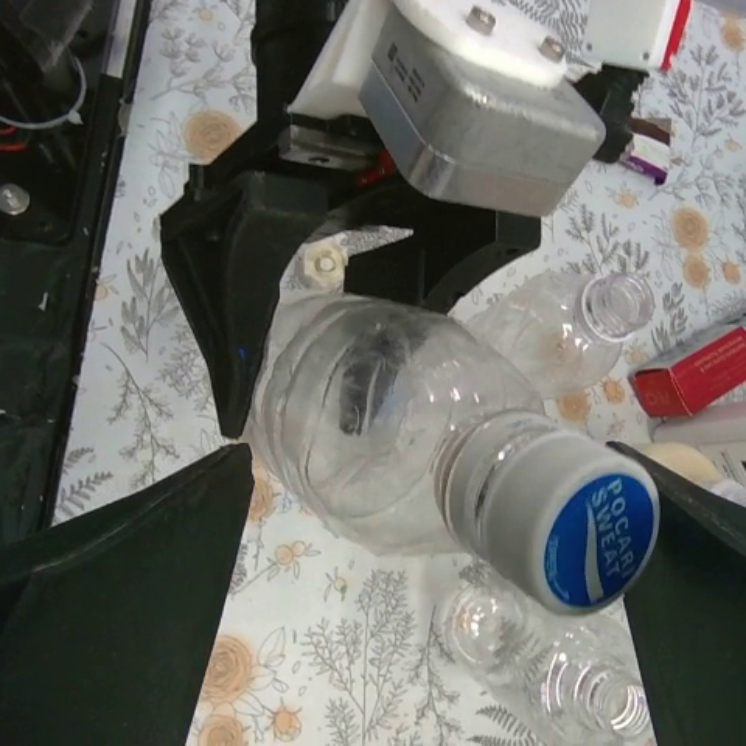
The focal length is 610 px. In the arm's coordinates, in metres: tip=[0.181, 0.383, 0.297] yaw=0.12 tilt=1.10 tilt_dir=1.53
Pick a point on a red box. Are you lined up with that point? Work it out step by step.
Red box: at (706, 366)
Going straight down, the gripper lands at: (423, 458)
Gap right in the image: about 0.294 m
Gap up in the image: about 0.092 m
Image right, in the arm's axes = (cos(yaw), sin(yaw)) = (cos(0.12), sin(0.12)) = (0.993, 0.120)
Image up, in the arm's axes = (-sin(yaw), cos(yaw)) = (-0.120, 0.993)
Move = gap right * image right + gap up * image up = 0.294 * (0.993, 0.120) + 0.092 * (-0.120, 0.993) = (0.281, 0.127) m
Goal = tip + move = (0.181, 0.383) + (0.281, 0.127) = (0.462, 0.510) m
Distance to move = sqrt(0.281^2 + 0.127^2) = 0.308 m
Lined up (within 0.02 m)? 0.308 >= 0.02, so no
